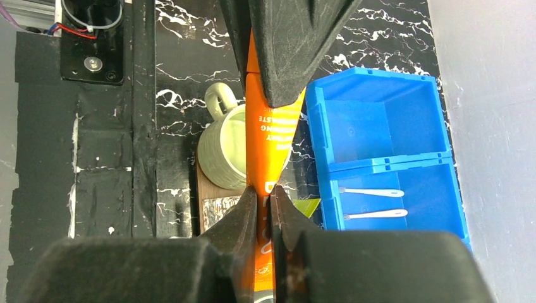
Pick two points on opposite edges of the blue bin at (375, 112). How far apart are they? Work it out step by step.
Real size ≈ 15.2 cm
Edge pixels: (371, 69), (383, 164)
Size in pixels = √((383 - 371)² + (164 - 69)²) = 96 px
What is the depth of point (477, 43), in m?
0.66
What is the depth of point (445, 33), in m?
0.72
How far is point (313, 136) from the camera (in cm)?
45.9
